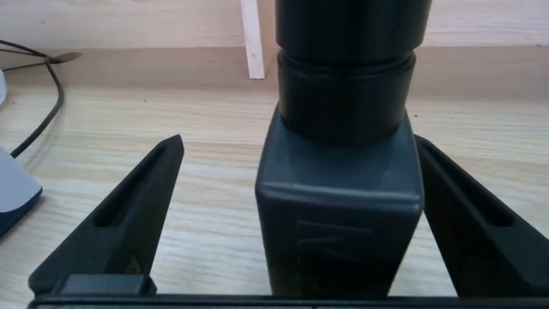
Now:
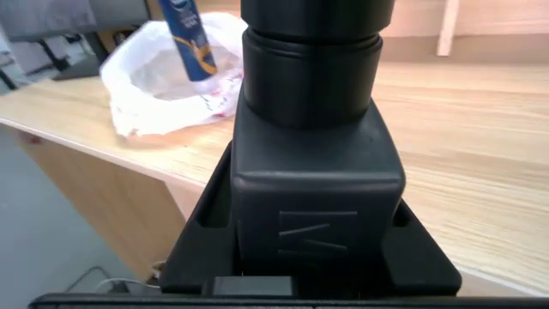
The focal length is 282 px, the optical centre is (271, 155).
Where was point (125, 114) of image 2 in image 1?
out of view
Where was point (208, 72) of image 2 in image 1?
out of view
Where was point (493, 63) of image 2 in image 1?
hidden
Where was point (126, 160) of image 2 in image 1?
out of view
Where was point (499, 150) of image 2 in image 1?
out of view
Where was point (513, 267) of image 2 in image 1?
out of view
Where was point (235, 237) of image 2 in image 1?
on the gripper
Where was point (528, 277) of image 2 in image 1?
out of view
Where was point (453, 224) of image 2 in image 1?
out of view
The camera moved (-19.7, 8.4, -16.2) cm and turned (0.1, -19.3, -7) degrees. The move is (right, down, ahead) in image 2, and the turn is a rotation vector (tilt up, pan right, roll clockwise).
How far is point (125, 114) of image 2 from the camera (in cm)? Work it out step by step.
In image 1: out of view, so can't triangulate
Depth by eye ≈ 45.3 cm
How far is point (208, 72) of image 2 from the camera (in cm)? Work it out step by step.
In image 1: out of view, so can't triangulate
Depth by eye ≈ 50.8 cm
